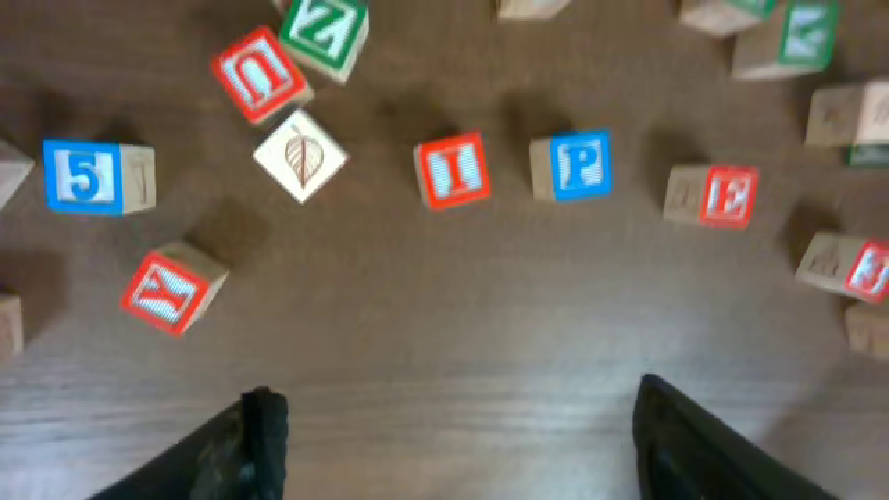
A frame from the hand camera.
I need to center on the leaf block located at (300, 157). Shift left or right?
left
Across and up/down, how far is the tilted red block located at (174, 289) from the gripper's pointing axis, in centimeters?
left by 12.3cm, then down by 3.4cm
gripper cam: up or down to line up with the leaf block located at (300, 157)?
up
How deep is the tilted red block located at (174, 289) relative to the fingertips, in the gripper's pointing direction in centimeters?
approximately 10.5cm
